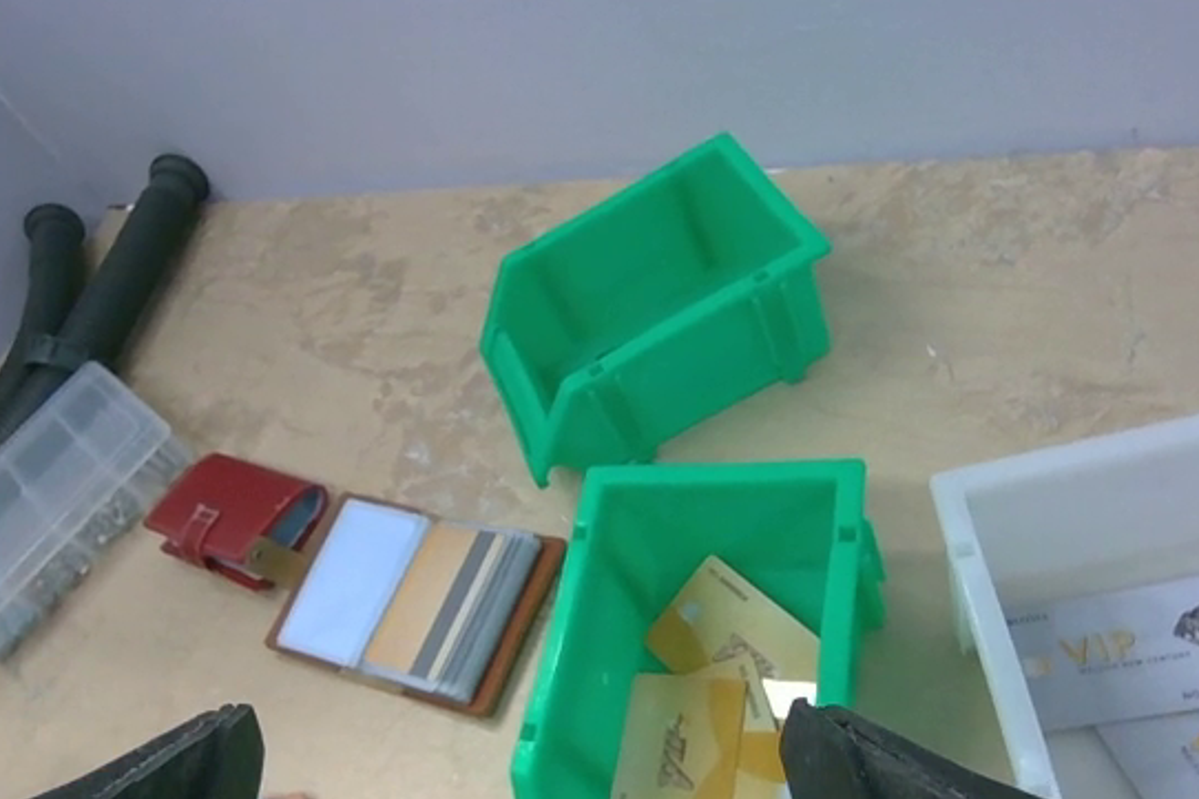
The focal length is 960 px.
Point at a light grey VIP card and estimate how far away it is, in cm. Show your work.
Pixel: (1135, 654)
Edges: (1130, 590), (1151, 716)
Size in pixels = sqrt((1151 - 1130)**2 + (716 - 590)**2) = 128 px
True size ~ 5.1 cm
Distance = focal length * true size / size in pixels = 960 * 5.1 / 128 = 38.2 cm
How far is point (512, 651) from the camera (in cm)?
48.1
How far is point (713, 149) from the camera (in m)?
0.52
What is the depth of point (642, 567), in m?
0.45
